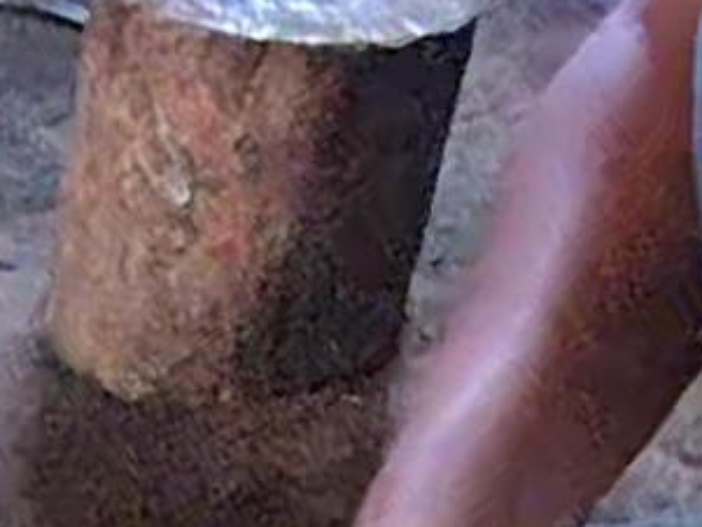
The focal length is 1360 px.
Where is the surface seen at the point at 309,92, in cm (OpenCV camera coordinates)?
(-1.9, -7.6, 60.3)

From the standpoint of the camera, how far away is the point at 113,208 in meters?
0.65

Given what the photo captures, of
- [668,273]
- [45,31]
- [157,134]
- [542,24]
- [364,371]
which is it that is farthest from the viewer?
[542,24]

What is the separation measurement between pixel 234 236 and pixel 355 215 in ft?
0.22

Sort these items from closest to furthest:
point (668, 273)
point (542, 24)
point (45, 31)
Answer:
point (668, 273)
point (45, 31)
point (542, 24)

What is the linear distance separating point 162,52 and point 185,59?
0.042ft

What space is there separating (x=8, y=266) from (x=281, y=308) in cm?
20.8

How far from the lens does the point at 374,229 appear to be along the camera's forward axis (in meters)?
0.69

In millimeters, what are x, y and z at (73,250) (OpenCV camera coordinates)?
(-139, -6, 680)

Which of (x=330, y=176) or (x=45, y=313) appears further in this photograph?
(x=45, y=313)

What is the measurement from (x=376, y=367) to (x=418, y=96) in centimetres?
15.6

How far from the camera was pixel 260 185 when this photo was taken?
623 mm

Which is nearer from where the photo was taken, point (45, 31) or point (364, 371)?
point (364, 371)

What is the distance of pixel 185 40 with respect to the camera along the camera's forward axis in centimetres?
60.3

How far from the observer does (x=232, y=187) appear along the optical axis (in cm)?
62.5

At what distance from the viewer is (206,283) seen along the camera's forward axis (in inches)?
25.30

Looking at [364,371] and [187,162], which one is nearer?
[187,162]

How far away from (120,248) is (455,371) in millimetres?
328

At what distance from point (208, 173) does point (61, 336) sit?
0.471 feet

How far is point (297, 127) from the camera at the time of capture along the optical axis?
24.00 inches

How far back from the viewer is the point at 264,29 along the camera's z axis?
604 mm

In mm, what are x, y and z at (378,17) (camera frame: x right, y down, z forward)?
(13, -116, 639)

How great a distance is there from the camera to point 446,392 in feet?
1.15
